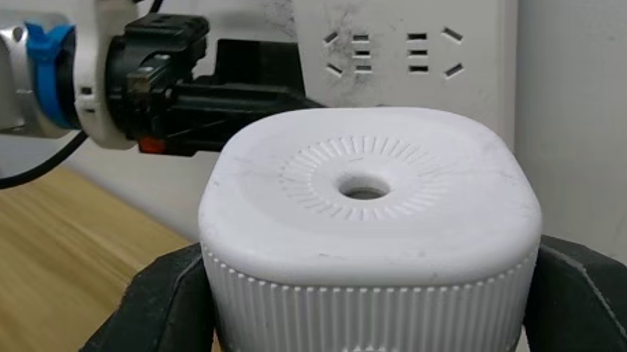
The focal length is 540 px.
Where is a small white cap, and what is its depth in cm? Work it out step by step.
Pixel: (368, 236)
Edge pixels: (210, 277), (530, 277)
Apparent span = 530 − 210 = 320 px
Actual span ≈ 4.8 cm
Distance from the camera = focal length × actual span ÷ apparent span = 540 × 4.8 ÷ 320 = 8.1 cm
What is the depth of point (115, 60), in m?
0.22
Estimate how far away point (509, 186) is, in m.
0.09
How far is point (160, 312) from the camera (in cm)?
7.4
